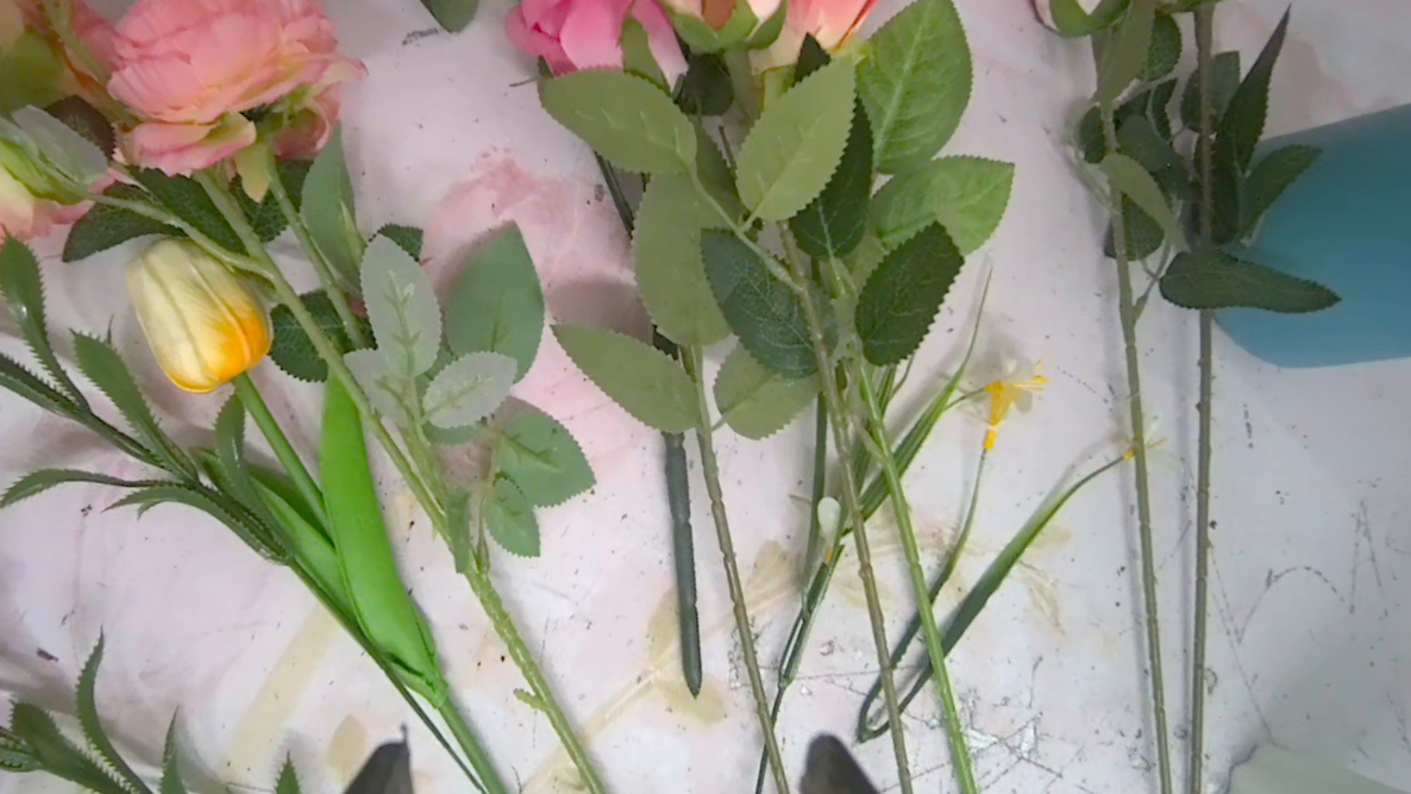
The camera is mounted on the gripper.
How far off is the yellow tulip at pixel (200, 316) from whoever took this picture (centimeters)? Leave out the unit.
23.2
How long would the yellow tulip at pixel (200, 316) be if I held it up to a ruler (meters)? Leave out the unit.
0.043
